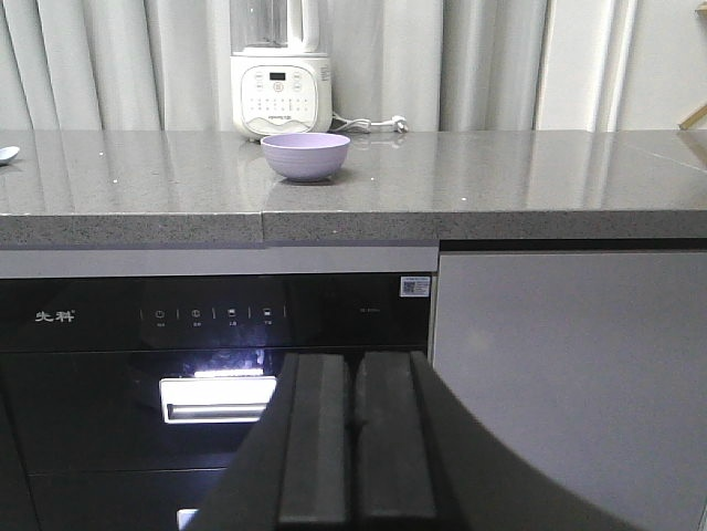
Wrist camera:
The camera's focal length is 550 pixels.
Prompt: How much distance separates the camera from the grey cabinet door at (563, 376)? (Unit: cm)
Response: I'd estimate 79.2 centimetres.

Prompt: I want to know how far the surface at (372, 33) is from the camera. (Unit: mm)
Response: About 1220 millimetres.

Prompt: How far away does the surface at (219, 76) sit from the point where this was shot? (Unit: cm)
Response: It's roughly 123.9 centimetres from the lens.

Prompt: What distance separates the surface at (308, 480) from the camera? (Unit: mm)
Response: About 76 millimetres.

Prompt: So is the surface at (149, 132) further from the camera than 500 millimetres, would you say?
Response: Yes

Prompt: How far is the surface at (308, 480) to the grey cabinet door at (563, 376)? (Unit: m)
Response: Somewhere around 0.794 metres.

